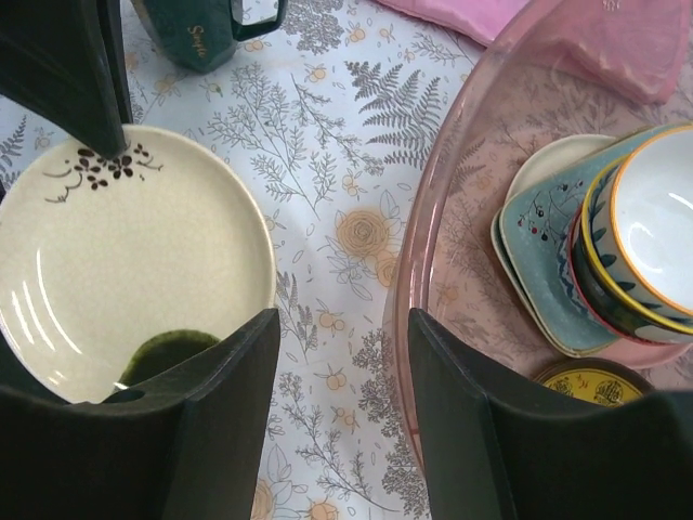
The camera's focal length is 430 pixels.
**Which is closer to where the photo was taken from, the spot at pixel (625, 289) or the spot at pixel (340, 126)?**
the spot at pixel (625, 289)

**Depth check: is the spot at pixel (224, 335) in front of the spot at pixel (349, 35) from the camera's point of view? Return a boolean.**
true

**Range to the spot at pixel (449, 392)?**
8.8 centimeters

